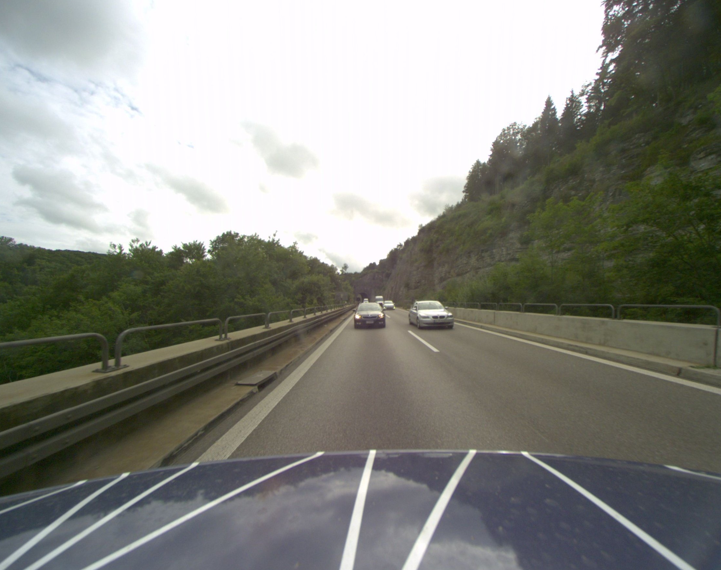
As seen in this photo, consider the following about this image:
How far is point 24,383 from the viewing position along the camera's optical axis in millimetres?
27110

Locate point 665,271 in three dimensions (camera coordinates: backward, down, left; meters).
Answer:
(-12.32, -0.60, -13.33)

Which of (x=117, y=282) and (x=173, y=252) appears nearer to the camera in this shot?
(x=117, y=282)

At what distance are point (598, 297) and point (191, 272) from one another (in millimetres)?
35611

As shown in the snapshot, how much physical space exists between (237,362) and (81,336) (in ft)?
109

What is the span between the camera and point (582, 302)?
2154 cm

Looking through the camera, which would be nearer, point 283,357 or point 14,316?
point 283,357

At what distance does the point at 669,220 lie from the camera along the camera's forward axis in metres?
14.5

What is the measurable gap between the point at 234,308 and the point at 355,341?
70.0ft

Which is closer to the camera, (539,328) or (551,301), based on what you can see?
(539,328)

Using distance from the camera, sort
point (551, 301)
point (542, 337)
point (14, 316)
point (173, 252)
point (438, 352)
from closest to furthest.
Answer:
point (438, 352)
point (542, 337)
point (551, 301)
point (14, 316)
point (173, 252)

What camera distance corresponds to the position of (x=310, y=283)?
4710 cm

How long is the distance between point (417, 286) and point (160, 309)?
58.9 m

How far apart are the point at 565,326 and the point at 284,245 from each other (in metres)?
65.1

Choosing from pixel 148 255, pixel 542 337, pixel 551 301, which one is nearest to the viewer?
pixel 542 337

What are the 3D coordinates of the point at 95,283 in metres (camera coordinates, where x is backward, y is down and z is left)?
(-34.88, -0.05, 29.75)

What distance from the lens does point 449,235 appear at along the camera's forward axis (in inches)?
2841

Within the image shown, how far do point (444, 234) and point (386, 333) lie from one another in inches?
2572

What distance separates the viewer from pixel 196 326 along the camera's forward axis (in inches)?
1017

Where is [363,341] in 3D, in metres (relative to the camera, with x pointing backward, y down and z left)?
(-11.95, 2.31, -0.19)

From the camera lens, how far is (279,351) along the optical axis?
329 inches

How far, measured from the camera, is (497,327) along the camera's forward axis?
46.4ft

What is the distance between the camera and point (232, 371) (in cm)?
520
